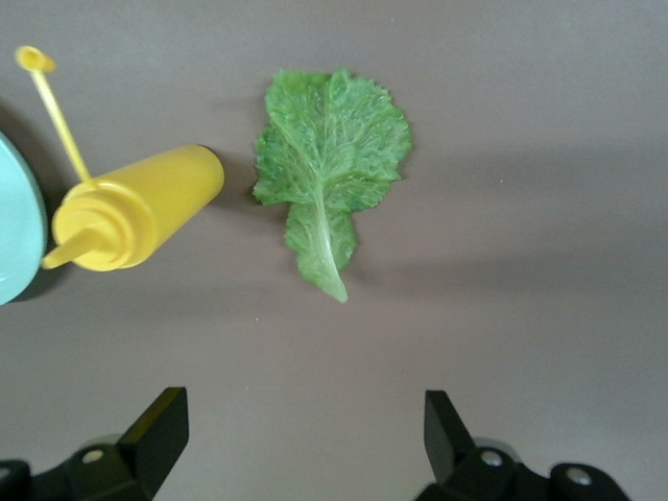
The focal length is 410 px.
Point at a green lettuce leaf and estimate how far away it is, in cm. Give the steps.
Pixel: (329, 158)
Opposite edges: (286, 243), (358, 76)
Apparent span = √((358 − 286)² + (243 − 76)²) = 182 px
Actual span ≈ 13.7 cm
Distance = focal length × actual span / apparent span = 410 × 13.7 / 182 = 30.9 cm
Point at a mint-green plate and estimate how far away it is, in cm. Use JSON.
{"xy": [14, 224], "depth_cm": 34.8}
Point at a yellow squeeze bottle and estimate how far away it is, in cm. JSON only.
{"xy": [136, 213], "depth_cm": 19.5}
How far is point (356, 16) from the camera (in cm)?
28.3
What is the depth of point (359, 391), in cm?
40.3
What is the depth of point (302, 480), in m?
0.453
